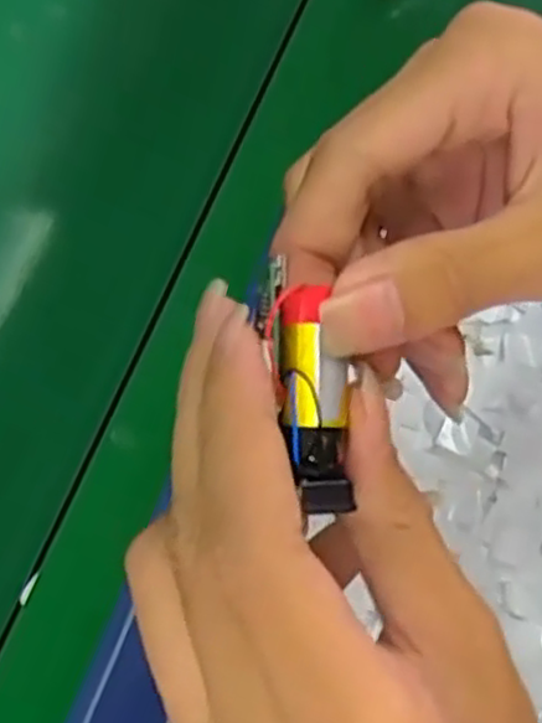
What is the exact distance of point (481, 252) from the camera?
0.169 metres

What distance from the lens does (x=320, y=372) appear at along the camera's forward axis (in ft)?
0.529

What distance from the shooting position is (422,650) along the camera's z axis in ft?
0.564

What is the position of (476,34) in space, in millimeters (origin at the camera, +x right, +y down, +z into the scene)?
(44, -70, 169)

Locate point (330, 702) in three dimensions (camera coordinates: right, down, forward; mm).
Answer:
(10, 53, 136)

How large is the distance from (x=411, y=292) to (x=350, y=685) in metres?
0.073

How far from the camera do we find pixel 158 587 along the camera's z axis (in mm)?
165

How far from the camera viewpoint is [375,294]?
16.3 cm

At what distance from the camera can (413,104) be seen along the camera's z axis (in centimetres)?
17.1

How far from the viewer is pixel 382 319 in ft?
0.540

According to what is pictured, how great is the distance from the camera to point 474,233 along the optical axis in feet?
0.562

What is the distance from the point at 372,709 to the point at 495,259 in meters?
0.089

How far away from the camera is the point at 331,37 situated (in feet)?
1.606

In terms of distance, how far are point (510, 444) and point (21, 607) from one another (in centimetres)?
23.1

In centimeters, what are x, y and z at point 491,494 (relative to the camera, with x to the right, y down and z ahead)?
(9.5, 5.6, 35.5)

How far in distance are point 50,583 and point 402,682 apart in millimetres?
285

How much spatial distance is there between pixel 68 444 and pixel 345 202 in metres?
0.359
